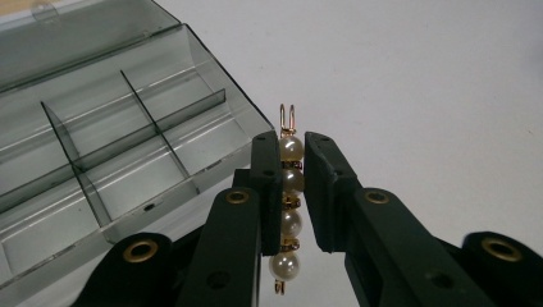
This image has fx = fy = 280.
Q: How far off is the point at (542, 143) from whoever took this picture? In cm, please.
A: Maybe 26.1 centimeters.
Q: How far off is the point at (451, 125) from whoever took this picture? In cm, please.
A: Maybe 25.8 centimeters.
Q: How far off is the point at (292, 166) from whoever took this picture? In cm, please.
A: Maybe 10.6 centimeters.
